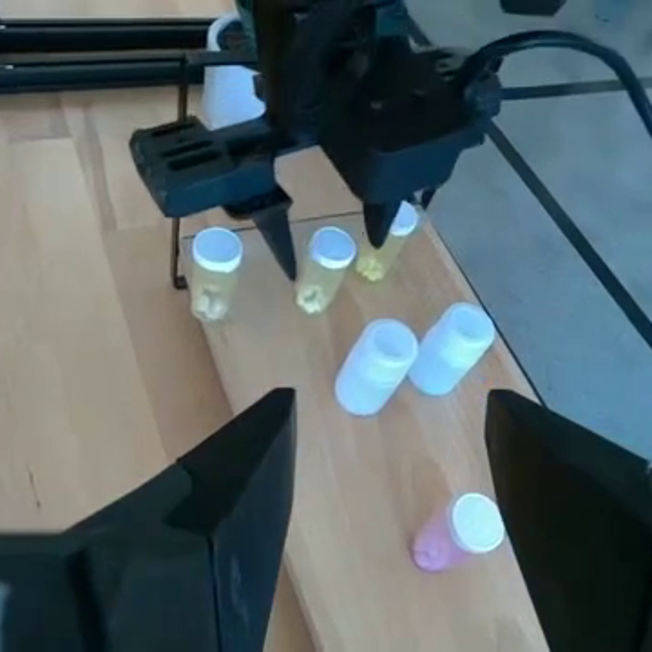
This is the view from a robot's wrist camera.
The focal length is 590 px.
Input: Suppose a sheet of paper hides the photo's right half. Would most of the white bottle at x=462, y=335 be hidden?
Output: yes
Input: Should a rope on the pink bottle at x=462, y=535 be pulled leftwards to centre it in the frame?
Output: yes
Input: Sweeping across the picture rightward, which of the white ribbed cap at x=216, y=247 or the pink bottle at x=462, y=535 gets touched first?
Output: the white ribbed cap
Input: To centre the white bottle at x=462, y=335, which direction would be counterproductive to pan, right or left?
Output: left
